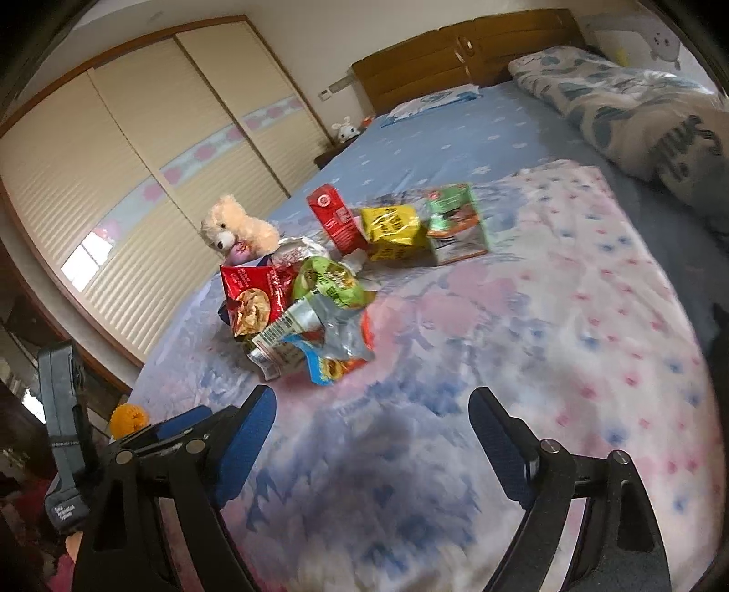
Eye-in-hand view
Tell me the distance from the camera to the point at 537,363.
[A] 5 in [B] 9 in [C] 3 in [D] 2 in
A
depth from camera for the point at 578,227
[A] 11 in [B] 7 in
B
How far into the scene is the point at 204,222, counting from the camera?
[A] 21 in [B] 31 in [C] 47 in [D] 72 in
A
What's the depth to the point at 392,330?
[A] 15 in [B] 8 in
B
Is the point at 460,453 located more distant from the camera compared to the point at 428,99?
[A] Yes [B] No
B
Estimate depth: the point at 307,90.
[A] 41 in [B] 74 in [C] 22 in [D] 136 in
B
